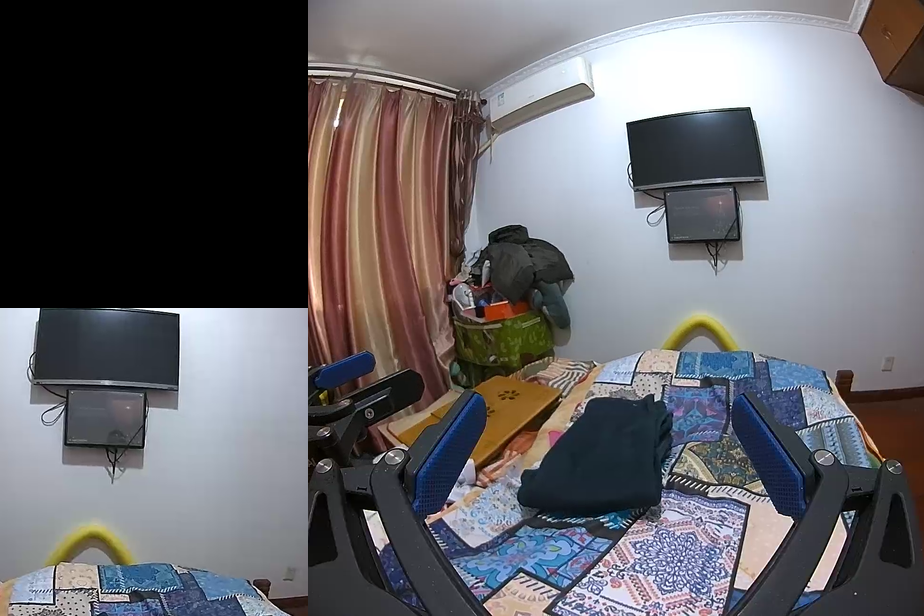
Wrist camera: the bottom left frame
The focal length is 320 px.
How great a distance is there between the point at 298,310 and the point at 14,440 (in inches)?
76.36

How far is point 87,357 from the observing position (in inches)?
60.77

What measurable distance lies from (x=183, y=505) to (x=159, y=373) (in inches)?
27.93

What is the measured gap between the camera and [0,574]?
1.56 metres

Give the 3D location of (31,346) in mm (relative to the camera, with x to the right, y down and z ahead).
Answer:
(-620, -642, 1555)

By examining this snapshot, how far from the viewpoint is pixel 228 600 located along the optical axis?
32.63 inches

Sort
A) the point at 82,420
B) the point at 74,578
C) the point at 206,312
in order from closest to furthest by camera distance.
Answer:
1. the point at 74,578
2. the point at 82,420
3. the point at 206,312

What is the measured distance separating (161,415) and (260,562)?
1064 millimetres

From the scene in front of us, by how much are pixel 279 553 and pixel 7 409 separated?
1793 millimetres

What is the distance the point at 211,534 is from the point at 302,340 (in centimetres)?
138.8

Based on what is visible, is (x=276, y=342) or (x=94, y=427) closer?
(x=94, y=427)

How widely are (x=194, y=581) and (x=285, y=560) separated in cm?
123.0

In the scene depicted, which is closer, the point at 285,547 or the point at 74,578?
the point at 74,578

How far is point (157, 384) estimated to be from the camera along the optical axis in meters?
1.61

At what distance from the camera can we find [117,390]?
1.58 metres

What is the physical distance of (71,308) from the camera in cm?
152.0

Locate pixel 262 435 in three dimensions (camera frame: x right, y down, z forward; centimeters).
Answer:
(63.2, -17.4, 181.4)

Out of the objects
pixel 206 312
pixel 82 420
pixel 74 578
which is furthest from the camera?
pixel 206 312

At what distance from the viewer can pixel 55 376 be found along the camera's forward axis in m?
1.52

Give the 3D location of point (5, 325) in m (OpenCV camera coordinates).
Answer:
(-0.764, -0.780, 1.520)

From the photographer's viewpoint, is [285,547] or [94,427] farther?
[285,547]

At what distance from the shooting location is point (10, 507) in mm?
1566

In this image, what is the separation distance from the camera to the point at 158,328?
1603 mm
